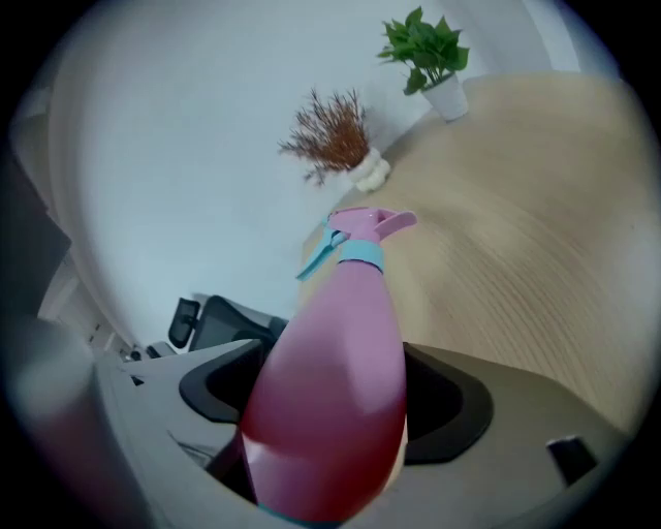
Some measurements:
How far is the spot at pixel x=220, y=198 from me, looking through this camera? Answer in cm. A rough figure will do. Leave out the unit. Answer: 78
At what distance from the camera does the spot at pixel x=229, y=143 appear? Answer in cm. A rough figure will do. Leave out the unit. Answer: 61
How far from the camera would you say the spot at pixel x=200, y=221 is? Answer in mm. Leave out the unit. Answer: 855
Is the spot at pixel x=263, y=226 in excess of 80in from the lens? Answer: No.
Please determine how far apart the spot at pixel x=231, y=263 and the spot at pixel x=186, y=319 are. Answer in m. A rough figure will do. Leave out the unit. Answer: 0.79
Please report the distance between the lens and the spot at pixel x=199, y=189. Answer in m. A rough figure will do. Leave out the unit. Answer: 0.73
